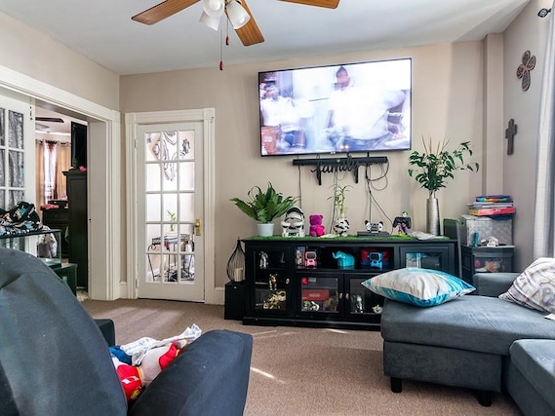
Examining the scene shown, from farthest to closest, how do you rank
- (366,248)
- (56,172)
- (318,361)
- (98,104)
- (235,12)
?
(56,172) → (98,104) → (366,248) → (318,361) → (235,12)

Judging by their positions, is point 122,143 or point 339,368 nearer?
point 339,368

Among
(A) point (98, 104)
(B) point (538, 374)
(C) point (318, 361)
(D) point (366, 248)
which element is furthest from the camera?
(A) point (98, 104)

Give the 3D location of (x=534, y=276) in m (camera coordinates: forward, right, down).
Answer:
(1.99, 1.56, 0.41)

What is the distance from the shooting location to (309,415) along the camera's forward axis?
1.73 meters

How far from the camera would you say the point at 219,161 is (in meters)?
3.70

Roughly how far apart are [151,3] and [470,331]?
3.12m

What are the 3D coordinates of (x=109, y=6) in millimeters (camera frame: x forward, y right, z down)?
(2620, -1316, -1585)

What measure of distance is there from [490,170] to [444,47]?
1283 mm

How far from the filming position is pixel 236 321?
3.17 metres

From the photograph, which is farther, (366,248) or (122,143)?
(122,143)

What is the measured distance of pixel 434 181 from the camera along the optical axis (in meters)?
3.02

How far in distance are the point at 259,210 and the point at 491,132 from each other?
2.32m

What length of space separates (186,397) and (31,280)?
48 centimetres

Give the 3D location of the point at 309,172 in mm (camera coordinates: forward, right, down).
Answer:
(3499, 342, -372)

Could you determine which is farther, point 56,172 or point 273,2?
point 56,172

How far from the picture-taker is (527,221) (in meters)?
2.63

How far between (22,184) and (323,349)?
304 cm

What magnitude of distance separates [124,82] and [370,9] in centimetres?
290

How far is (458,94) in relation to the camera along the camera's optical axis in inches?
126

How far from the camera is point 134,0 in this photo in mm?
2538

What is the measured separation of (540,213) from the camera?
2261 millimetres

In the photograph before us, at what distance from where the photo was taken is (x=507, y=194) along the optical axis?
2.98m
